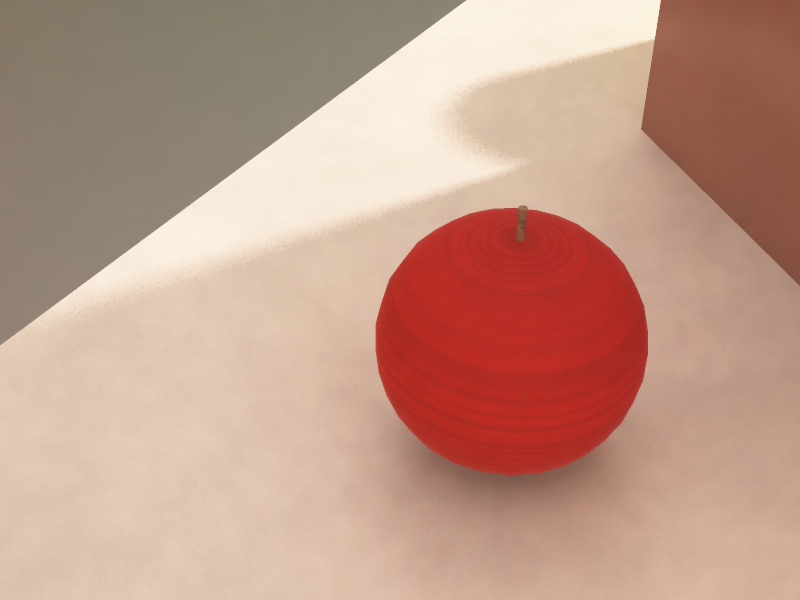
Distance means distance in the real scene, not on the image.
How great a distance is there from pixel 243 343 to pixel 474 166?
0.139 meters

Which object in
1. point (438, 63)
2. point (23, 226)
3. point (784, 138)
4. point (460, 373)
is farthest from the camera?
point (23, 226)

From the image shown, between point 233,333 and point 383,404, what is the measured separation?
61 millimetres

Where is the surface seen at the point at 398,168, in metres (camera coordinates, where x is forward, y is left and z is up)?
(0.521, 0.001, 0.052)

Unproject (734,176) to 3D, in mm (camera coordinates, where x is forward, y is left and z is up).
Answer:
(490, -125, 46)

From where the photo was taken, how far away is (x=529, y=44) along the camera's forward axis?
60.8cm

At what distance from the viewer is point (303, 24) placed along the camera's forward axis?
258.4cm

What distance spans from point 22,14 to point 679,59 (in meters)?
2.303

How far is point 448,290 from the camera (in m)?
0.351

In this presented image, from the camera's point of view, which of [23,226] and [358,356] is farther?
[23,226]

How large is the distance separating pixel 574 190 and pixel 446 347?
7.13 inches

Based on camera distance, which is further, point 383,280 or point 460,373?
point 383,280

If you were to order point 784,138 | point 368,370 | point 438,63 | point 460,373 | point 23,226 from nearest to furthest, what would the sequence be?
point 460,373
point 368,370
point 784,138
point 438,63
point 23,226

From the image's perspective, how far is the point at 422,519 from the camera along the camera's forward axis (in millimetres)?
374

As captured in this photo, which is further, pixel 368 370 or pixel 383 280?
pixel 383 280

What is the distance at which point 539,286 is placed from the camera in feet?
1.138

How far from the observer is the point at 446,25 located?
62.1 cm

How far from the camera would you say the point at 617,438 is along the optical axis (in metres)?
0.402

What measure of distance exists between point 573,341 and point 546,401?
0.68 inches

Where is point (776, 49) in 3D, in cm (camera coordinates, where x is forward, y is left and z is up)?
(44.9, -12.9, 8.6)

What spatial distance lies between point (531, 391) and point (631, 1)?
1.169 feet

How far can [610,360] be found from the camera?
1.150 ft

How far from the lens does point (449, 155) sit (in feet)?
1.737
